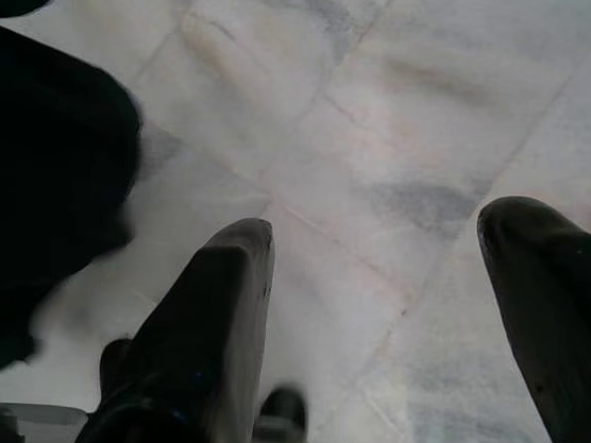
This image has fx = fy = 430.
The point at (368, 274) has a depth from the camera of 67 cm.
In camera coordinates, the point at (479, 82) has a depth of 70 cm.
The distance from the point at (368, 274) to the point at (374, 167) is 17 cm.
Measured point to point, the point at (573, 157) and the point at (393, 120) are 30 cm apart.
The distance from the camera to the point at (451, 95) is 70 cm.
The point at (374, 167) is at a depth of 69 cm.
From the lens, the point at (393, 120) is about 69 cm away.
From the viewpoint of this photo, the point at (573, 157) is 68 cm away.
